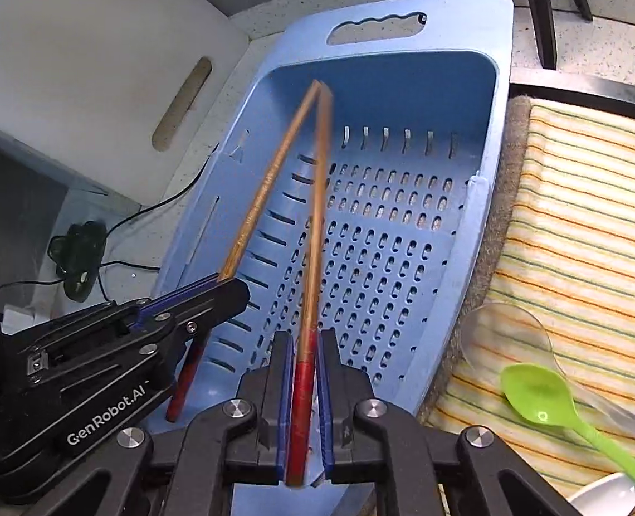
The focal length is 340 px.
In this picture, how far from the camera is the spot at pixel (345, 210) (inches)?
9 in.
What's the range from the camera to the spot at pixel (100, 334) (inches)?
6 in.
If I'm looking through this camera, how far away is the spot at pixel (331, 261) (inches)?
9 in.
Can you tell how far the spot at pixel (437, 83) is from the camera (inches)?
7 in.
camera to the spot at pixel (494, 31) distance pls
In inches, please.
5 in.
